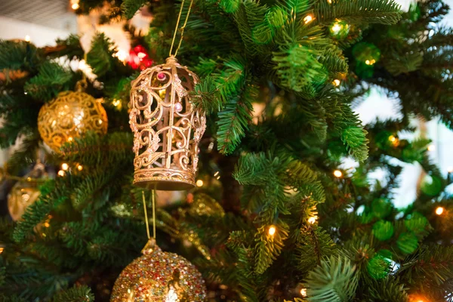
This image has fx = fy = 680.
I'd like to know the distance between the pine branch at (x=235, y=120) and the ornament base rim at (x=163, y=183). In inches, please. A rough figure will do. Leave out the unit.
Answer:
4
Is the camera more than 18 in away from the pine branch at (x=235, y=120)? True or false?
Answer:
true
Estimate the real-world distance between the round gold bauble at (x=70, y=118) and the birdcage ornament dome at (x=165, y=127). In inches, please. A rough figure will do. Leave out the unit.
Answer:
7
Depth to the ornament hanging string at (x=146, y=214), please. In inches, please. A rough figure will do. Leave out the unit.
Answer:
29
